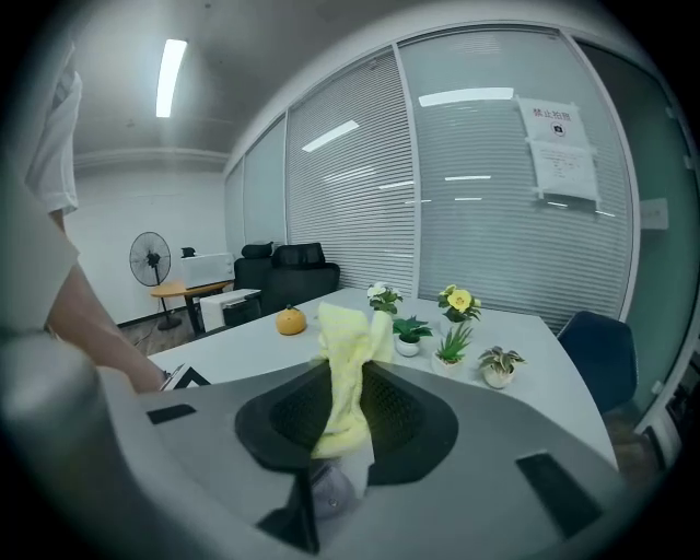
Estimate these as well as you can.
Measured from the camera, the farther of point (325, 376) and point (231, 322) is point (231, 322).
A straight line from the yellow cloth at pixel (346, 360) to point (290, 391) would be 44 mm long.
As the crow flies, point (411, 358) to point (363, 181) is 916 mm.
In the depth comparison of the yellow cloth at pixel (346, 360) and point (211, 199), the closer one is the yellow cloth at pixel (346, 360).
